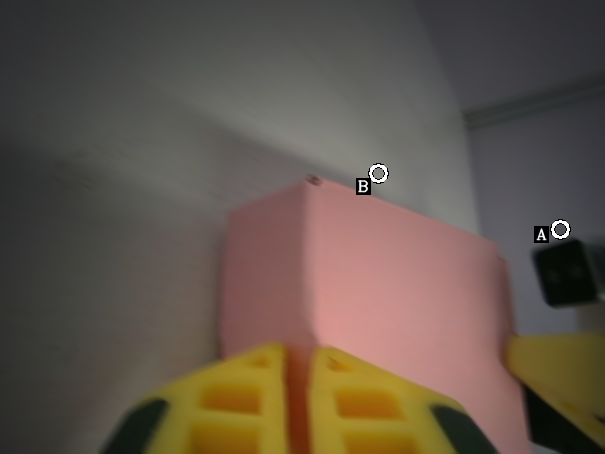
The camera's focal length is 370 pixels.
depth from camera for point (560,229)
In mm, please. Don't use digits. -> Six hundred seventy-seven millimetres.
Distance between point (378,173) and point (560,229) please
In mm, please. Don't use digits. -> Five hundred eighty-two millimetres.
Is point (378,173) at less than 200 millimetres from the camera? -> No.
